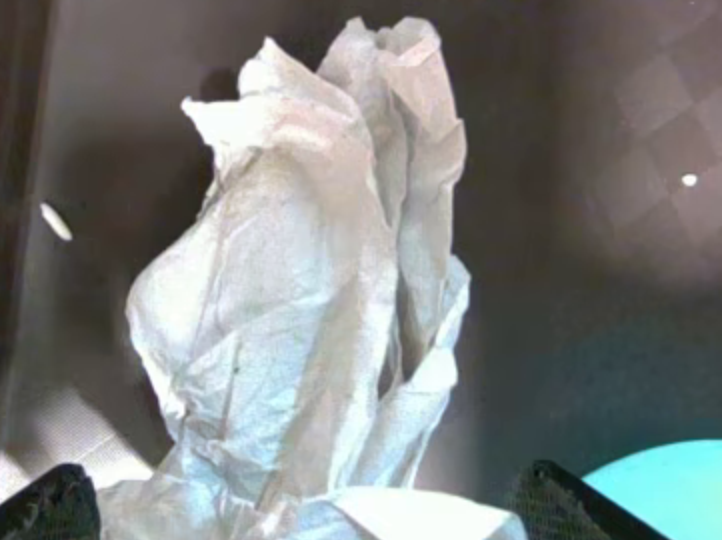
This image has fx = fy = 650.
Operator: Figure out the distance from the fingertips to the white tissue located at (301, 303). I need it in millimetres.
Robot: about 29 millimetres
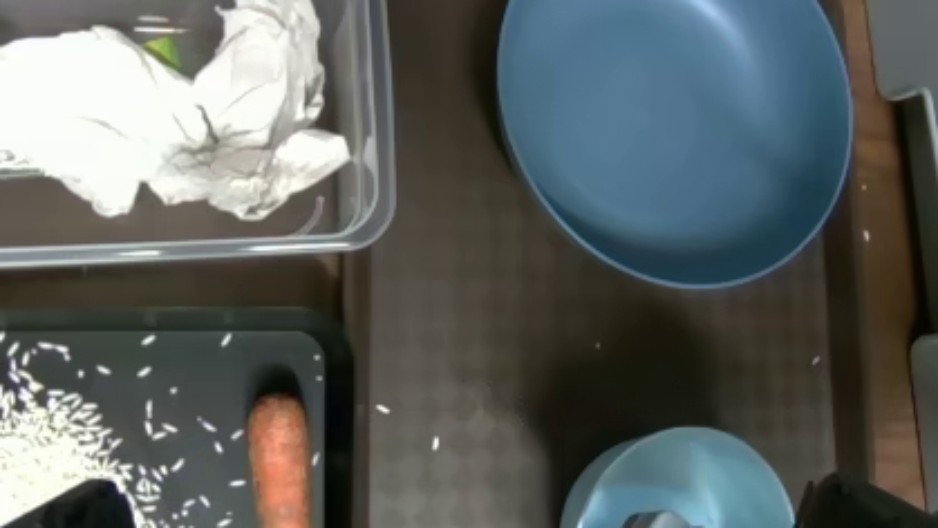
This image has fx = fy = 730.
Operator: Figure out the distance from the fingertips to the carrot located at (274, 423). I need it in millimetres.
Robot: about 244 millimetres
